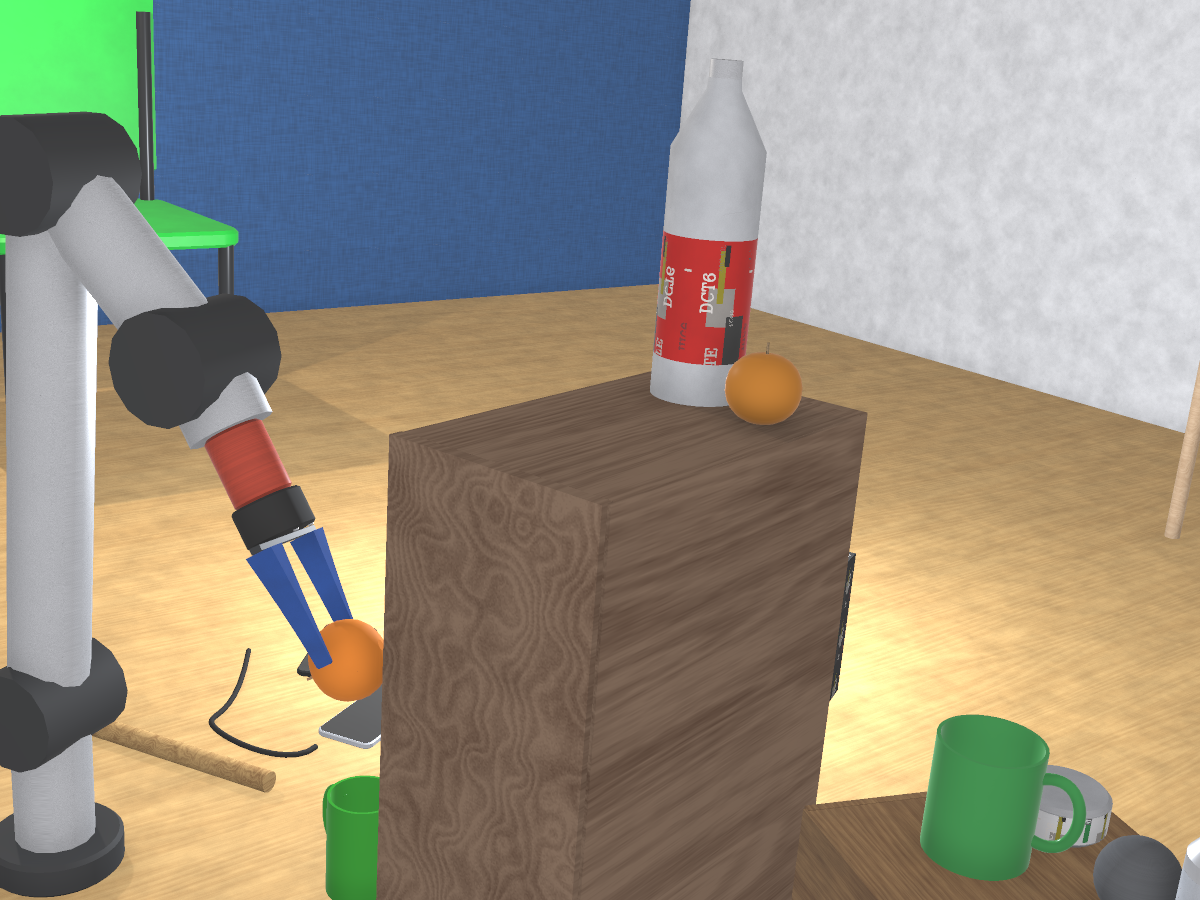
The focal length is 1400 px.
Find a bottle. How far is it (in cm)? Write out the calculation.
Position in the image: (708, 244)
Edge pixels: (696, 405), (726, 59)
Apparent size = √((726 − 696)² + (405 − 59)²) = 347 px
True size ≈ 31.2 cm
Depth = focal length × true size / apparent size = 1400 × 31.2 / 347 = 125.9 cm
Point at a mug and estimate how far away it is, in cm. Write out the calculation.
Position in the image: (990, 800)
Edge pixels: (994, 880), (1019, 724)
Apparent size = √((1019 − 994)² + (880 − 724)²) = 158 px
True size ≈ 13.0 cm
Depth = focal length × true size / apparent size = 1400 × 13.0 / 158 = 115.2 cm
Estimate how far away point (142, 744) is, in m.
1.652
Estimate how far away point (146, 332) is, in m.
1.184
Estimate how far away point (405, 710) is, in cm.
120.5
